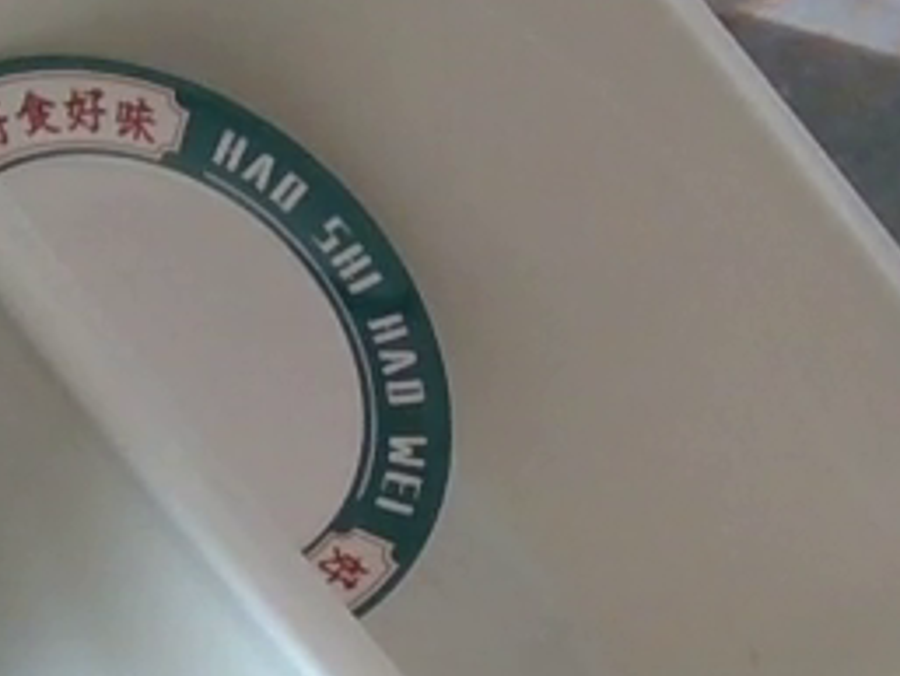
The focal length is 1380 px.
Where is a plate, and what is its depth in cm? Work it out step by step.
Location: (239, 338)
Endpoints: (82, 61), (430, 536)
Size in the image = √((430 − 82)² + (536 − 61)²) = 589 px
True size ≈ 16.9 cm
Depth = focal length × true size / size in the image = 1380 × 16.9 / 589 = 39.6 cm
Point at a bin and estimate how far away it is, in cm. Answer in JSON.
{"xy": [677, 425], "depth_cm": 42.8}
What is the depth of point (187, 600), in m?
0.241
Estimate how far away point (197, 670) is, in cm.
25.3
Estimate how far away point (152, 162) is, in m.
0.408
